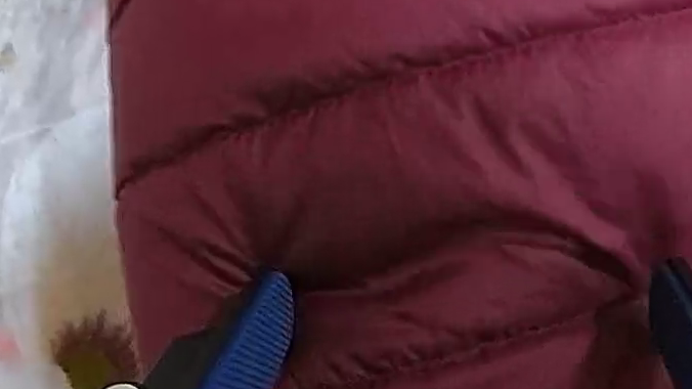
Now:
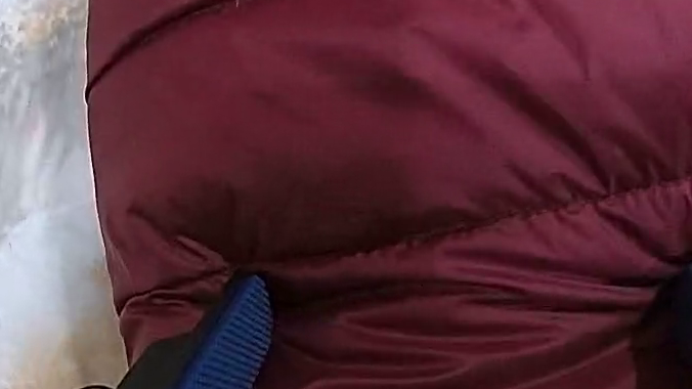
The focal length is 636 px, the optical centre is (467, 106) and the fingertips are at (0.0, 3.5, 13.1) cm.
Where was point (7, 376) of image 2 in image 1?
[41, 270]
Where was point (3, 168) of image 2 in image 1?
[52, 64]
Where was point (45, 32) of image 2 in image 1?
out of view
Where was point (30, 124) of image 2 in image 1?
[85, 22]
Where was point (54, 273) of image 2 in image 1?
[106, 166]
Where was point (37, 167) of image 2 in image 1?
[91, 63]
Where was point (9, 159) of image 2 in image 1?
[60, 55]
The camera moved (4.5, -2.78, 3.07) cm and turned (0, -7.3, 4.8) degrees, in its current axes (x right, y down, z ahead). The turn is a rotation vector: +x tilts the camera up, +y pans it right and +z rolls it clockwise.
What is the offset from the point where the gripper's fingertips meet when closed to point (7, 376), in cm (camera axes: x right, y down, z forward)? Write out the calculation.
Same point in image 1: (41, 270)
Lens distortion: too large to triangulate
Depth ≈ 16.8 cm
Right of the camera ≈ -16.5 cm
Down from the camera ≈ 9.7 cm
Offset = (right, down, depth) − fingertips = (-16.5, 9.7, 16.8) − (0.0, 3.5, 13.1) = (-16.5, 6.2, 3.7) cm
Between the fingers? no
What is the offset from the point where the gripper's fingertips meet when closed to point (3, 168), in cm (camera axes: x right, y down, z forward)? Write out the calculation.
Same point in image 1: (52, 64)
Lens distortion: too large to triangulate
Depth ≈ 19.9 cm
Right of the camera ≈ -18.1 cm
Down from the camera ≈ 2.4 cm
Offset = (right, down, depth) − fingertips = (-18.1, 2.4, 19.9) − (0.0, 3.5, 13.1) = (-18.1, -1.1, 6.8) cm
Between the fingers? no
